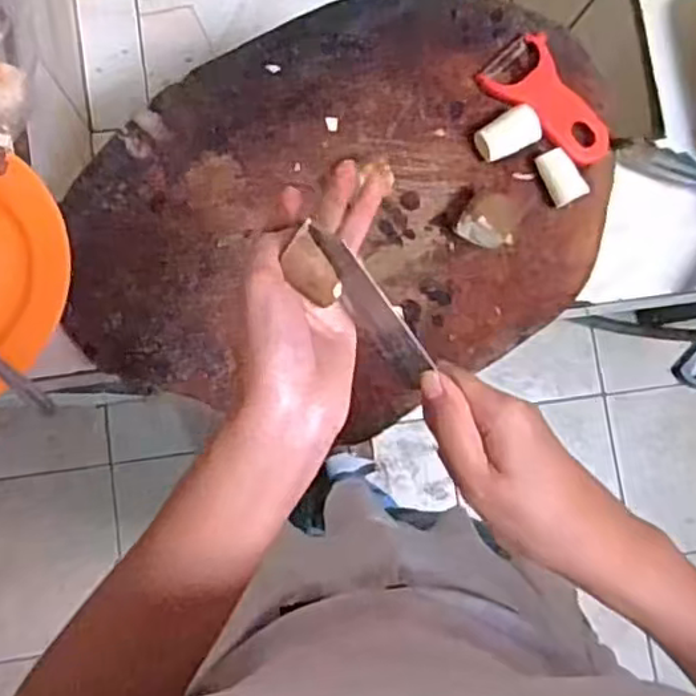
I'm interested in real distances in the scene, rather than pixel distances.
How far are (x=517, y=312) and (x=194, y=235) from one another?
0.827ft

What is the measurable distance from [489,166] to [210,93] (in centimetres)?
22.6

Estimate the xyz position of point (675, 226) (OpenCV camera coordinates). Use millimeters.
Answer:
(262, -99, 612)

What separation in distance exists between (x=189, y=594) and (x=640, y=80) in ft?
1.831

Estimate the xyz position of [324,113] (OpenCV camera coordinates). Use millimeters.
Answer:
(-19, -185, 584)

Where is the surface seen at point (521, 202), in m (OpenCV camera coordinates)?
(0.134, -0.114, 0.589)

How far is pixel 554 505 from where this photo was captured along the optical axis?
35.9cm

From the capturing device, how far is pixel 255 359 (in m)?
0.336

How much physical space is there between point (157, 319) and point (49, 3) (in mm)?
404

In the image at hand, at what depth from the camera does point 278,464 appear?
342 mm

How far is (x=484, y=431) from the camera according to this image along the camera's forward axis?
1.195 ft

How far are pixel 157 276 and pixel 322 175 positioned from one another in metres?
0.148

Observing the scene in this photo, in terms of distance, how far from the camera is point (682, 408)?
1.405 meters

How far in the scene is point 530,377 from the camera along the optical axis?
1415 millimetres

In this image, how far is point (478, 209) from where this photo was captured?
1.813 feet

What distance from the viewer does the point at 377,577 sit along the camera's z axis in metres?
0.441

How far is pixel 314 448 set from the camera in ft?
1.137

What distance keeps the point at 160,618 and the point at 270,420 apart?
0.103 m
